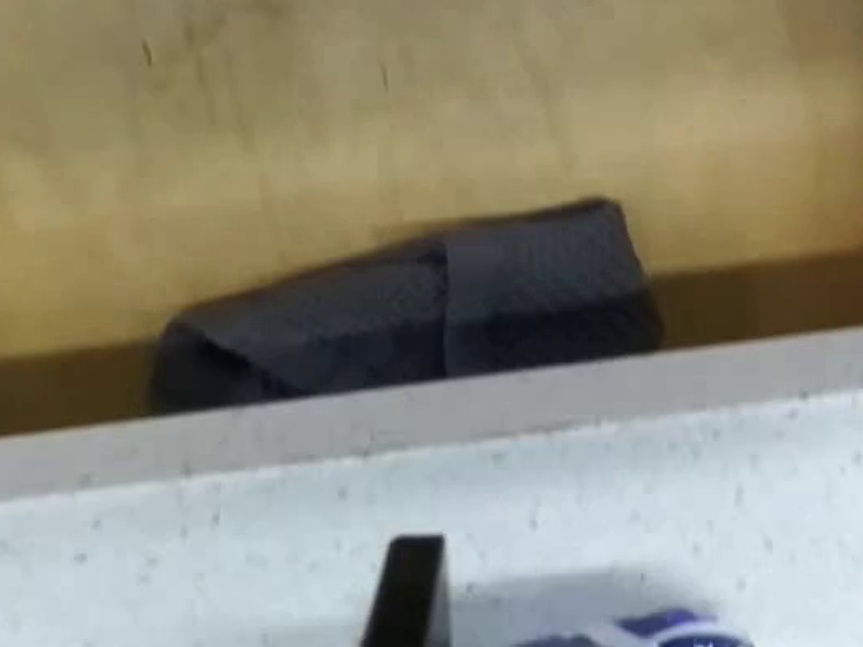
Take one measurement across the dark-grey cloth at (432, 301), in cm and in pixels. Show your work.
Actual size ≈ 16.4 cm
Opposite edges: (160, 339), (643, 273)
Size in the image = sqrt((643 - 160)^2 + (339 - 273)^2) = 487 px
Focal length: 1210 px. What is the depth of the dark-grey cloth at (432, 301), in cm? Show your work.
Depth = focal length * actual size / size in the image = 1210 * 16.4 / 487 = 40.7 cm
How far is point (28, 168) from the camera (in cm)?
40.2
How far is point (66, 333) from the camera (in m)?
0.427
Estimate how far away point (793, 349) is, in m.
0.301
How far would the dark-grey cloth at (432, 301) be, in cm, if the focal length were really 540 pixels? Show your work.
Depth = focal length * actual size / size in the image = 540 * 16.4 / 487 = 18.2 cm
